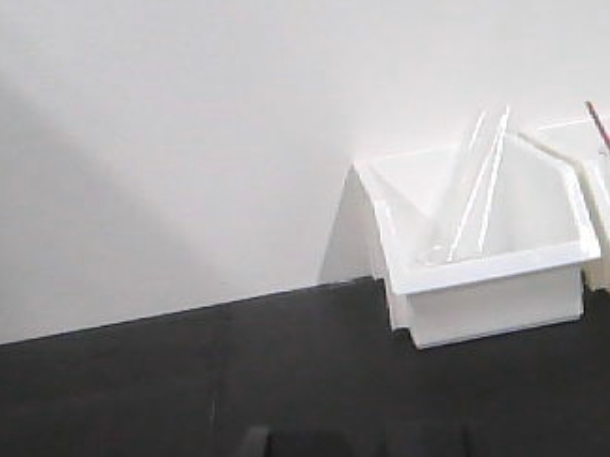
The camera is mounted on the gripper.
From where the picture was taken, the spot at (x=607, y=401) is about 0.549 metres away.
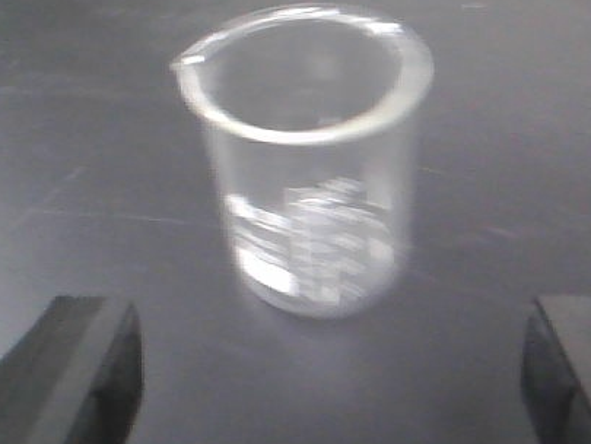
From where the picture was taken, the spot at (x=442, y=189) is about 0.251 metres away.
